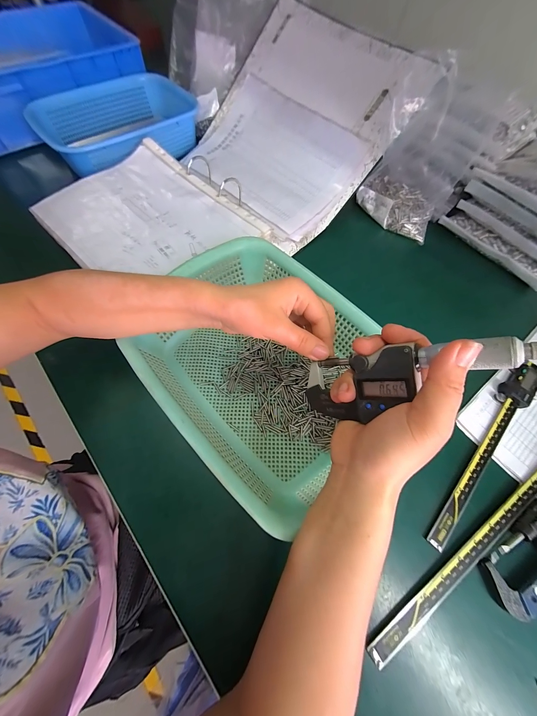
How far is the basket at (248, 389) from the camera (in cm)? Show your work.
Edge pixels: (120, 341), (316, 497)
Physical size ≈ 30.2 cm
Size in pixels = √((316 - 120)² + (497 - 341)²) = 251 px
Focal length ≈ 240 px
Distance from the camera = focal length · physical size / size in pixels = 240 · 30.2 / 251 = 28.9 cm
